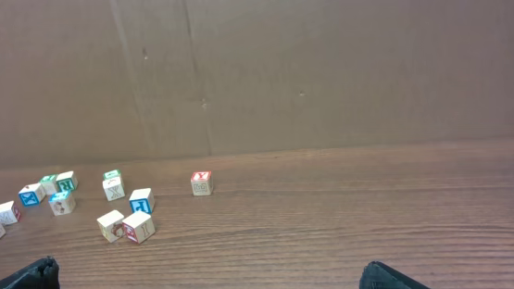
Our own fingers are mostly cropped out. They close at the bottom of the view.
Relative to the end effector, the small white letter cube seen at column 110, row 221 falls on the left.
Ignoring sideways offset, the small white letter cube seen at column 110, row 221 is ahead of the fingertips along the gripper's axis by 28.1 centimeters.
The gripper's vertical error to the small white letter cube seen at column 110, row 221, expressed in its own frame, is 17.8 centimeters down.
